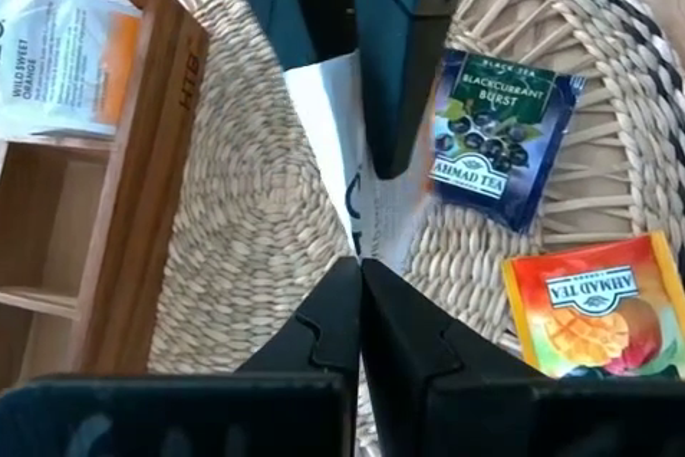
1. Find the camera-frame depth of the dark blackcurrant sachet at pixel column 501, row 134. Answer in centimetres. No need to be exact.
21 cm
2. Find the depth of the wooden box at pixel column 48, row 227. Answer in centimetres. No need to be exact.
25 cm
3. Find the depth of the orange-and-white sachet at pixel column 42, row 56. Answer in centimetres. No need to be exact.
21 cm
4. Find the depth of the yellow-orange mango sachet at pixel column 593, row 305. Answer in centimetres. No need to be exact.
18 cm
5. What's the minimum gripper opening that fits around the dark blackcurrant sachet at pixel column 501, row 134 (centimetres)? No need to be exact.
5 cm
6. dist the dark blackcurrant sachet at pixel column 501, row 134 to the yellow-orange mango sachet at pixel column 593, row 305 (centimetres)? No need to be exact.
8 cm
